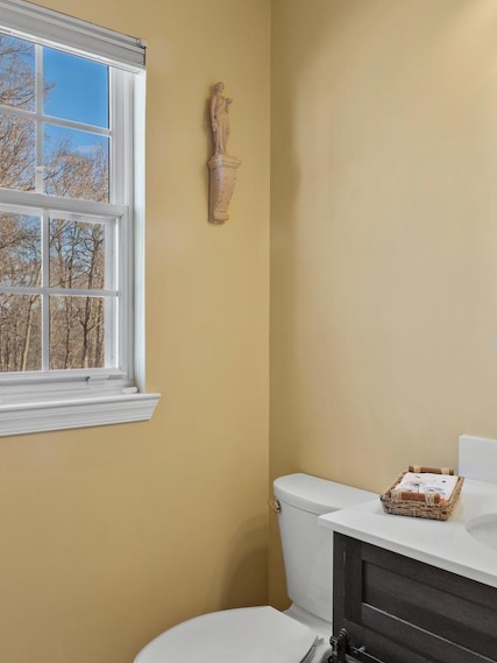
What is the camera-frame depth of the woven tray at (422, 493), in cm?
134.0
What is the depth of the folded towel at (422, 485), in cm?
144.8
